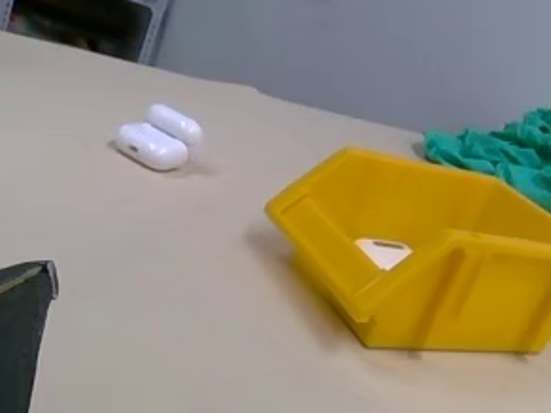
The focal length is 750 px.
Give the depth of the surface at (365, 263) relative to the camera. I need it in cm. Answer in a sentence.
Seen from the camera, the surface at (365, 263) lies at a depth of 42.2 centimeters.

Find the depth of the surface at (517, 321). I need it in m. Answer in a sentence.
From the viewpoint of this photo, the surface at (517, 321) is 0.460 meters away.

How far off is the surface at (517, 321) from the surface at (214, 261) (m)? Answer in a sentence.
The distance separating the surface at (214, 261) and the surface at (517, 321) is roughly 0.190 meters.

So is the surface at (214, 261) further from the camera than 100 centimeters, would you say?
No

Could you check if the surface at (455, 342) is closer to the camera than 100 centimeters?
Yes

